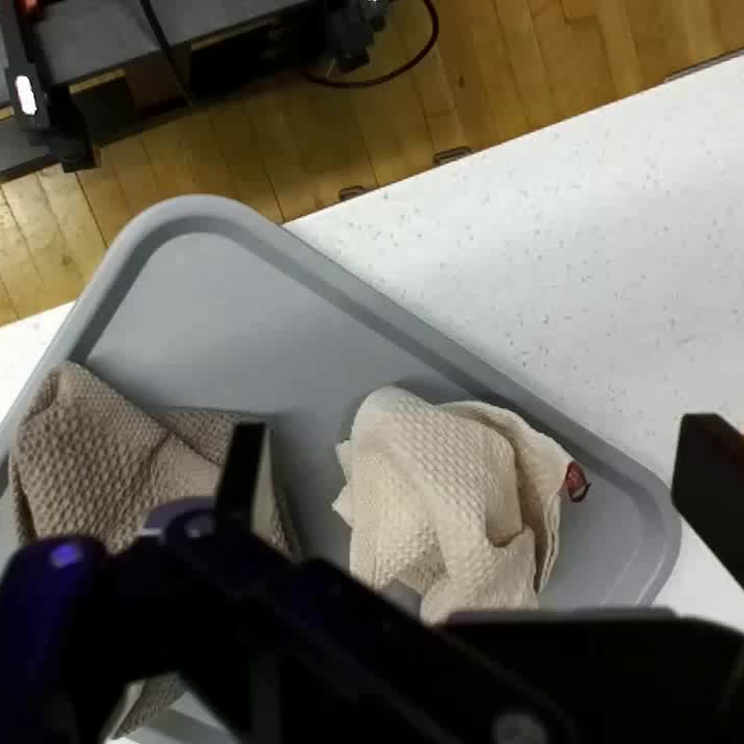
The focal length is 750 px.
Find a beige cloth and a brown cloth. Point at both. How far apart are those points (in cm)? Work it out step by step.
Beige cloth: pixel (445, 504), depth ≈ 38.5 cm
Brown cloth: pixel (105, 461), depth ≈ 39.4 cm
Offset across the image ≈ 17.8 cm
Depth offset = 39.4 − 38.5 = 0.9 cm
Total distance = √(offset across the image² + depth offset²) = √(17.8² + 0.9²) = 17.8 cm
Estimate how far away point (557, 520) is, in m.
0.411
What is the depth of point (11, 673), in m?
0.084
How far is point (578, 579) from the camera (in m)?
0.510
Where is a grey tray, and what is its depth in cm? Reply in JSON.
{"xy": [221, 321], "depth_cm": 43.5}
